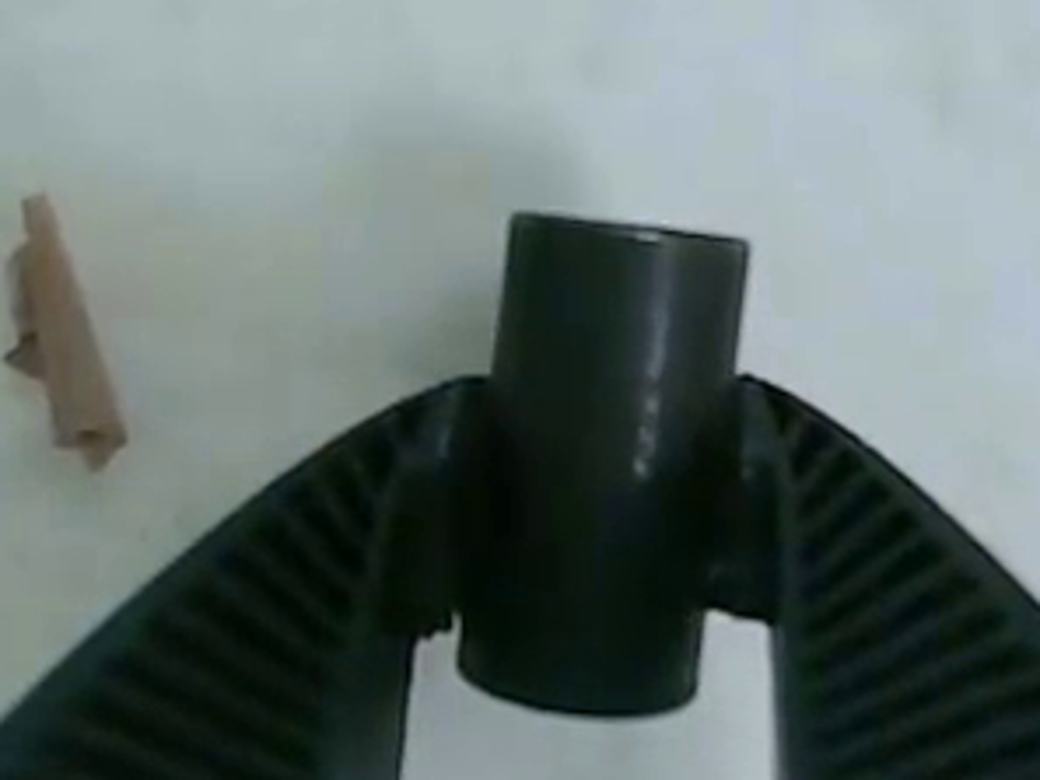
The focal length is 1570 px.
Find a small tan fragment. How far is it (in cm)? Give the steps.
Position in the image: (61, 330)
Opposite edges: (17, 248), (92, 467)
Apparent span = sqrt((92 - 17)**2 + (467 - 248)**2) = 231 px
True span ~ 1.9 cm
Depth = focal length * true span / apparent span = 1570 * 1.9 / 231 = 12.9 cm
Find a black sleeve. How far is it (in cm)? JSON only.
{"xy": [604, 470], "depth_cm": 11.5}
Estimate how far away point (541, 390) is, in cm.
11.6
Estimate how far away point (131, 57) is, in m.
0.129
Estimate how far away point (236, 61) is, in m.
0.129
